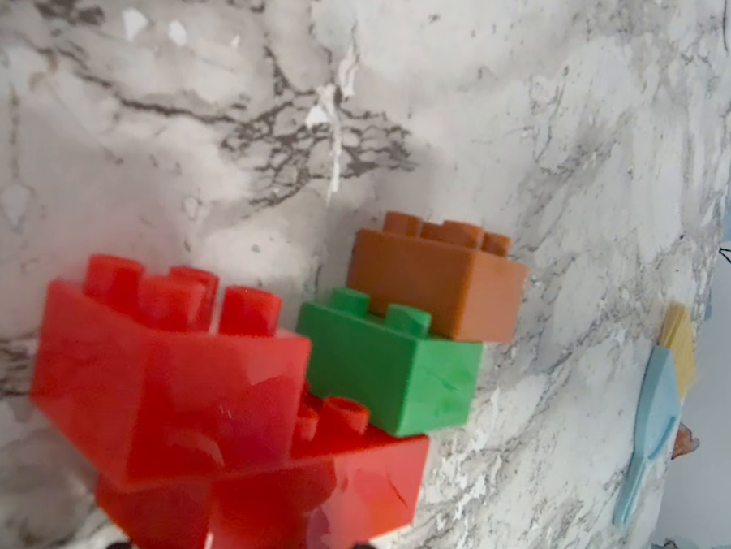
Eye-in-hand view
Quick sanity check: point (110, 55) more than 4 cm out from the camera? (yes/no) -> yes
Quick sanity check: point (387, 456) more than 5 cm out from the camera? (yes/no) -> yes
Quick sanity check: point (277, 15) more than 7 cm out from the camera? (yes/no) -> yes
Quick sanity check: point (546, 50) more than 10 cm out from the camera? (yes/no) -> yes
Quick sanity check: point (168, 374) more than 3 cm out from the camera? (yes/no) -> yes
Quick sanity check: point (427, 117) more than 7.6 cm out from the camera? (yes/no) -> yes
